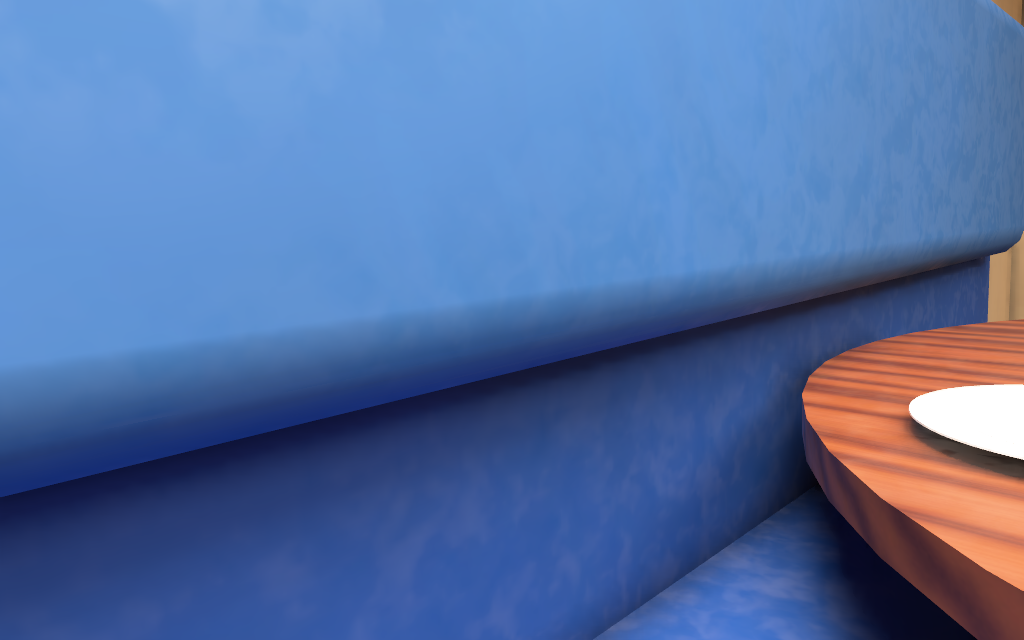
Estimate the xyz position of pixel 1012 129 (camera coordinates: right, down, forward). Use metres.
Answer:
(0.937, -0.357, 1.204)

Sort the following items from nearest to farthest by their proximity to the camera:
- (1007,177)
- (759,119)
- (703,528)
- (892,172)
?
(759,119) → (703,528) → (892,172) → (1007,177)

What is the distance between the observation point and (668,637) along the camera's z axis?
56.7 cm

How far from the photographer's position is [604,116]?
16.84 inches

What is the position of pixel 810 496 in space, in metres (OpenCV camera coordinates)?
(0.390, 0.231, 0.841)

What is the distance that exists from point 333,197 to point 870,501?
1.270 ft

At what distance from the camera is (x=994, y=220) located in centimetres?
115.1

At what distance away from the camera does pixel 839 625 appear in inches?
22.46

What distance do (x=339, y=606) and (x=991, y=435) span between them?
495 millimetres

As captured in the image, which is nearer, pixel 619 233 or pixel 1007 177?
pixel 619 233

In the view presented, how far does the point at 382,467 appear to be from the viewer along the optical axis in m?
0.415

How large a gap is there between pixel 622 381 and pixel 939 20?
0.740 m

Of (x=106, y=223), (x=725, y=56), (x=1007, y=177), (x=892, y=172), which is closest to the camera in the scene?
(x=106, y=223)

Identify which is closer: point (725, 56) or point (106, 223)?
point (106, 223)

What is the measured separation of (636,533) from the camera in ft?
1.986

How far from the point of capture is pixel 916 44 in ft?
2.710

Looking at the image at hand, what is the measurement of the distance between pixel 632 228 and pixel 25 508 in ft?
1.239

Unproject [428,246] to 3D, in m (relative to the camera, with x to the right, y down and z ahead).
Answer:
(-0.044, -0.039, 0.339)

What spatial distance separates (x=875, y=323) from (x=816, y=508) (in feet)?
1.140

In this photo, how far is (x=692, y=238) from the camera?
1.661 feet

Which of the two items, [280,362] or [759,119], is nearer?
[280,362]

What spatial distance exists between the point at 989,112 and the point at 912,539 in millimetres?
1028

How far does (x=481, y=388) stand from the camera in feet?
1.534
